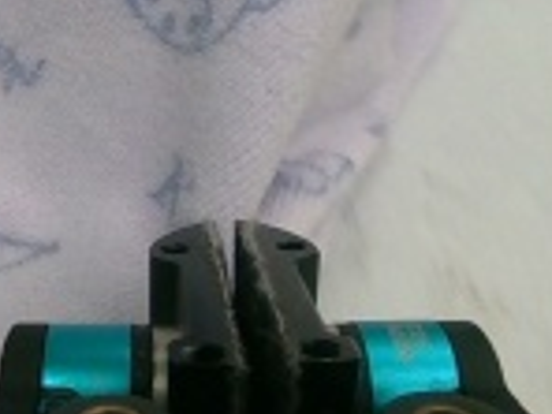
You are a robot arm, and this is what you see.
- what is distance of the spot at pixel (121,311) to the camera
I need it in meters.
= 0.142
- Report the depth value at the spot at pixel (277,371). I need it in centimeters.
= 8.1
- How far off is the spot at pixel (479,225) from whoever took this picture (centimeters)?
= 19.1
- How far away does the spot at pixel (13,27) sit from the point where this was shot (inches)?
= 6.1
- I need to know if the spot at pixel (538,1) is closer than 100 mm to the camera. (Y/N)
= N
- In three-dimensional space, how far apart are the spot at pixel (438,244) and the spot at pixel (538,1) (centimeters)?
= 9.3
